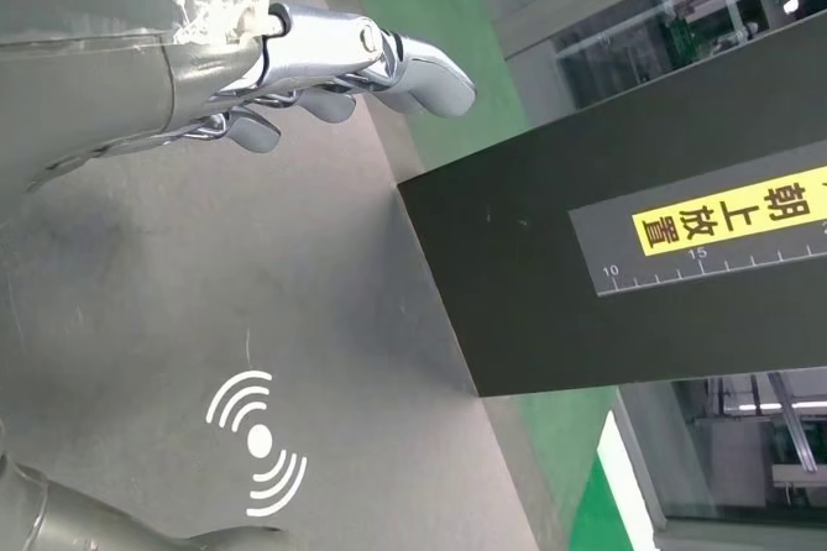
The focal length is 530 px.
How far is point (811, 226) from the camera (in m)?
0.224
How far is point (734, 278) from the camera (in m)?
0.245
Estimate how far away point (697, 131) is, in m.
0.238
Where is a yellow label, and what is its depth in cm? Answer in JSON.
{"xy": [814, 195], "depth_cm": 22.1}
